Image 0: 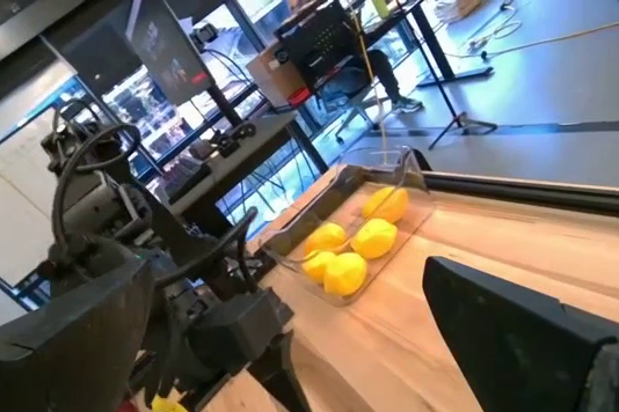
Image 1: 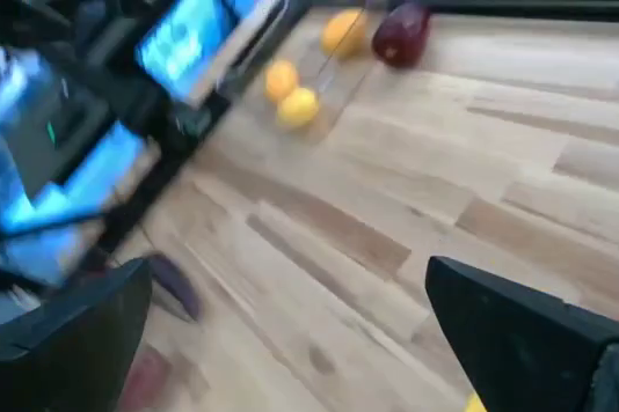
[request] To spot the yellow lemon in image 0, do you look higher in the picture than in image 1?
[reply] no
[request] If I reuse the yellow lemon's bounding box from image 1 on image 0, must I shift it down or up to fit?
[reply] down
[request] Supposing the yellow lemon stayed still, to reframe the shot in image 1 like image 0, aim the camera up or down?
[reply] up
